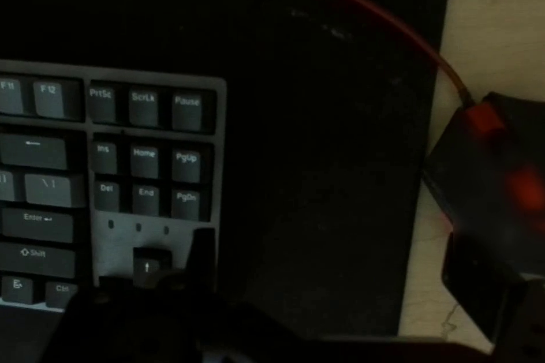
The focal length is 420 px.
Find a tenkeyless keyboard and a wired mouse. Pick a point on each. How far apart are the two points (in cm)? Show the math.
Tenkeyless keyboard: pixel (53, 182), depth ≈ 19.1 cm
Wired mouse: pixel (526, 197), depth ≈ 18.3 cm
Difference in the image plane ≈ 20.8 cm
Depth difference = 19.1 − 18.3 = 0.8 cm
Total distance = √(difference in the image plane² + depth difference²) = √(20.8² + 0.8²) = 20.8 cm
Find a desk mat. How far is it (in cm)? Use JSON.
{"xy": [318, 187], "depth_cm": 22.2}
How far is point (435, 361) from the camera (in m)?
0.09
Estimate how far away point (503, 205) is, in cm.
18.6
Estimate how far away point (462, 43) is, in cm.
20.0
